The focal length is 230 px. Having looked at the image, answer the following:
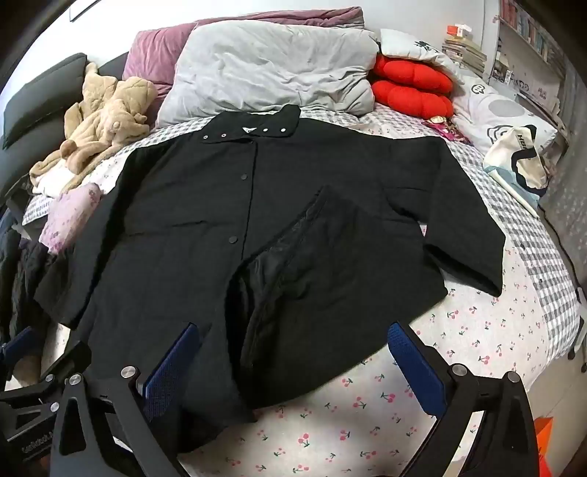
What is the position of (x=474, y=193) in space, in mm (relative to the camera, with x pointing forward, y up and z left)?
(252, 93, -275)

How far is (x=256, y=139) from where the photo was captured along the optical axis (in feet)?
1.588

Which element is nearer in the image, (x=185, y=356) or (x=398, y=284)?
(x=185, y=356)

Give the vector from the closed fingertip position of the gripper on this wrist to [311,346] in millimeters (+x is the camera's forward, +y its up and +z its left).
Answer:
(90, -56, -18)

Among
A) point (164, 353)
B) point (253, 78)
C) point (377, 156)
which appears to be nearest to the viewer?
point (164, 353)

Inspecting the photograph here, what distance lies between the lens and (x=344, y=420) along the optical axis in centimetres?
18.0

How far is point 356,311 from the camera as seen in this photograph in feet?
0.785

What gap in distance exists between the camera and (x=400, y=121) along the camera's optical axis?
0.611m

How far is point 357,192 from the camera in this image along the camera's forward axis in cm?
37.1

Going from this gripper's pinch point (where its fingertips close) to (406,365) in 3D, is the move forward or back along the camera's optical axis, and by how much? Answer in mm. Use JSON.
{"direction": "back", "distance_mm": 42}

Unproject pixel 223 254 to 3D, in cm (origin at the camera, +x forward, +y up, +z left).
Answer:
(30.6, 0.2, 9.7)

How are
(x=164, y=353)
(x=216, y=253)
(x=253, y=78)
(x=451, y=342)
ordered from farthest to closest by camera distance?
(x=253, y=78), (x=216, y=253), (x=451, y=342), (x=164, y=353)

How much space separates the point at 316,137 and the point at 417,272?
374 mm

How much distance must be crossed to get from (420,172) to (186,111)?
0.747 metres

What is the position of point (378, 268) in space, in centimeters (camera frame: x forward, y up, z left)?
(26.7, -1.6, -10.5)

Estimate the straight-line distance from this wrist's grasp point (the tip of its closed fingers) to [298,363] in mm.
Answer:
107

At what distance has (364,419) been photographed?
6.98 inches

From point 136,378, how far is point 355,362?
206 mm

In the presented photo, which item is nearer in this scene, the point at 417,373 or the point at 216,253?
the point at 417,373

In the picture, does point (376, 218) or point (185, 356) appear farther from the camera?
point (376, 218)

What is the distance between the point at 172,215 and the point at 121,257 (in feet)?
0.405

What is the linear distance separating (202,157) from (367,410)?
54.8cm

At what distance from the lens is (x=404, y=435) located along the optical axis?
15.8cm

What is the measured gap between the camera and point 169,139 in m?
0.488

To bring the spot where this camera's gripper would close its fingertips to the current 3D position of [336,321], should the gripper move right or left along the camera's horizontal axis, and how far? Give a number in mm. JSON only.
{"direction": "right", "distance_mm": 46}

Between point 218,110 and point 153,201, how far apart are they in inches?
17.64

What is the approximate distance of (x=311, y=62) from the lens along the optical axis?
2.148ft
